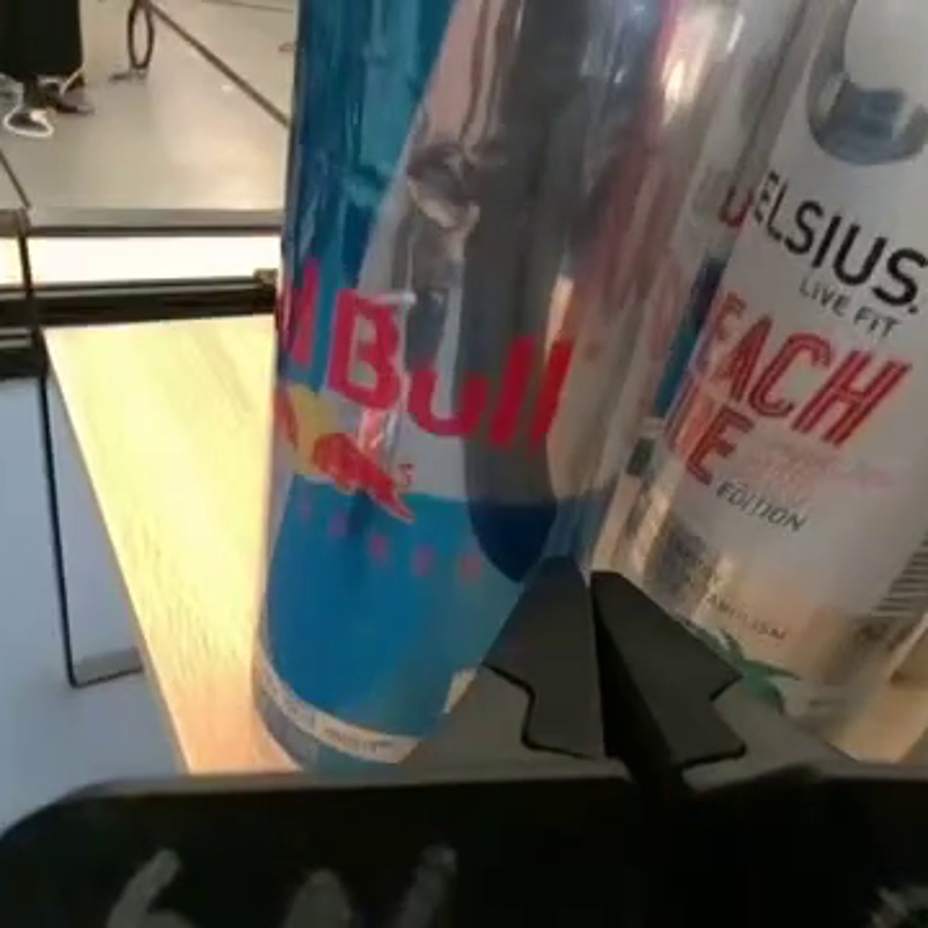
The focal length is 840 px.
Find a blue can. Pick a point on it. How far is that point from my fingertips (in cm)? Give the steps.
Where the fingertips would meet: at (588, 611), depth ~ 10.9 cm
Blue can: at (485, 112), depth ~ 8.1 cm
Forward = object depth - fingertip depth = 8.1 - 10.9 = -2.8 cm
Right of the fingertips ~ -1.3 cm
Down from the fingertips ~ -5.3 cm
Distance = sqrt(forward**2 + right**2 + down**2) = sqrt((-2.8)**2 + (-1.3)**2 + (-5.3)**2) = 6.1 cm
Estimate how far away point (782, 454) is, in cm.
12.2
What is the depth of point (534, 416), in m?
0.10
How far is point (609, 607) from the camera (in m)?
0.09
